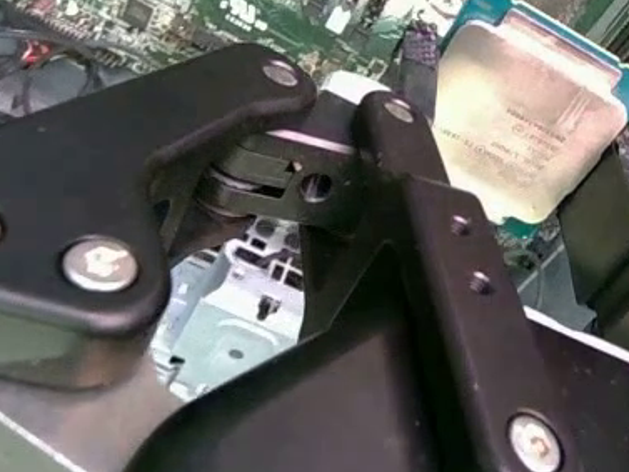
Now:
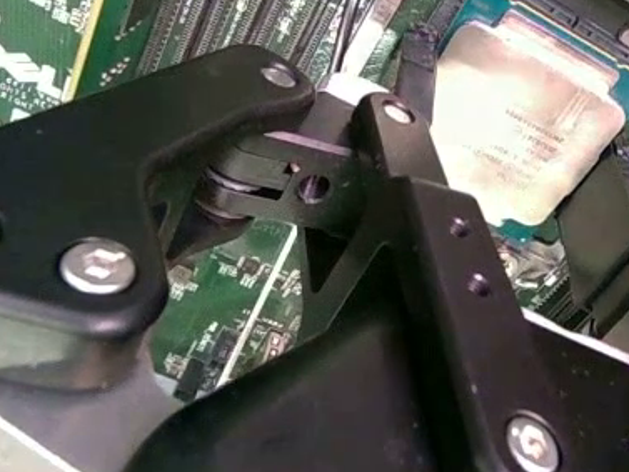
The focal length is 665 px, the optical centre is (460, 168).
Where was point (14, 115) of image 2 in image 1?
out of view
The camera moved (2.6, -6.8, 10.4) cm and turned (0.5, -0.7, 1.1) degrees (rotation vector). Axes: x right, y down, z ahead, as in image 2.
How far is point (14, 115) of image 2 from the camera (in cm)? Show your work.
In image 1: out of view, so can't triangulate
Depth ≈ 16.1 cm
